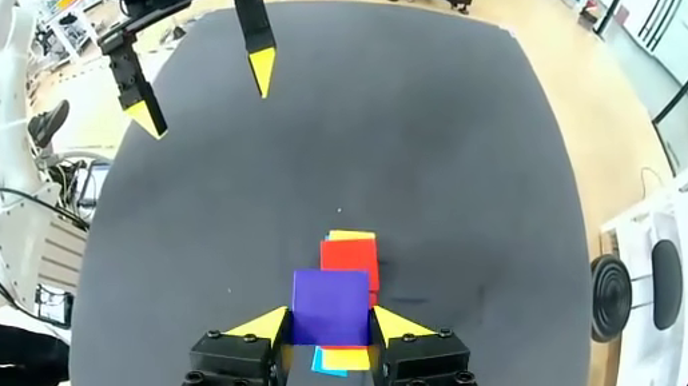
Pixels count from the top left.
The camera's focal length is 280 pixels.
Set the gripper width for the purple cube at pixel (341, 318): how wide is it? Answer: About 2.8 cm.
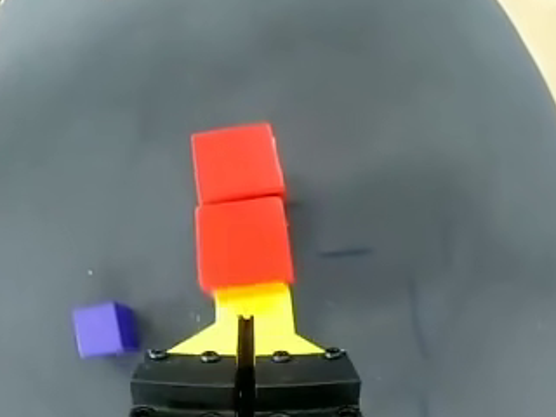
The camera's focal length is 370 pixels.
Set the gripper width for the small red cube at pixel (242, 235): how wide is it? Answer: About 3.0 cm.
